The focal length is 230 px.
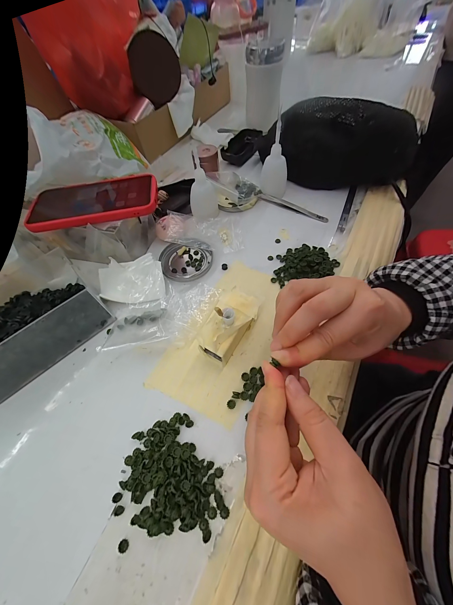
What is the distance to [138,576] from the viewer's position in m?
0.18

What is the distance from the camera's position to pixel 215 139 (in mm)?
519

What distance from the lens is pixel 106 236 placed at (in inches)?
11.55

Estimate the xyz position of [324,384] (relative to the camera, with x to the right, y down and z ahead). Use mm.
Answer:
(103, 86, 238)

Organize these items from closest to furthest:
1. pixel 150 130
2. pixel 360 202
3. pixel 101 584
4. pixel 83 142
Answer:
1. pixel 101 584
2. pixel 83 142
3. pixel 360 202
4. pixel 150 130

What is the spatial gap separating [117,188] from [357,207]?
1.223 feet

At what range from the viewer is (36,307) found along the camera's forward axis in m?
0.26

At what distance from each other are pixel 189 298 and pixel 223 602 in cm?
26.1

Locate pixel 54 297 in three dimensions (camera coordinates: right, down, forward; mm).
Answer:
(-210, -6, 278)

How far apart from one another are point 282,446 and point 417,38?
162.9cm

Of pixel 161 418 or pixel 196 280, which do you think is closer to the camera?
pixel 161 418

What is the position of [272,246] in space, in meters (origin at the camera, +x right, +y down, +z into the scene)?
(0.071, -0.086, 0.349)

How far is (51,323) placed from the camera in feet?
0.83

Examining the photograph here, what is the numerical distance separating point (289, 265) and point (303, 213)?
125 millimetres

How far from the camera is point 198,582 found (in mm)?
172

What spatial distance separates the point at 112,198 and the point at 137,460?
309 millimetres

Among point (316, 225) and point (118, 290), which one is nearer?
point (118, 290)

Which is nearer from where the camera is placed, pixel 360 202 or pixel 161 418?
pixel 161 418

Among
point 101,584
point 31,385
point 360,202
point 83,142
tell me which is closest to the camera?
point 101,584

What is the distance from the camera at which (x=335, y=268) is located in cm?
31.4

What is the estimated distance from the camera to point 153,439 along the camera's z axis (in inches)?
8.72

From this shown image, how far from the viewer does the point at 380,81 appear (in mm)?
693

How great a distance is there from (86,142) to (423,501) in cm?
54.7
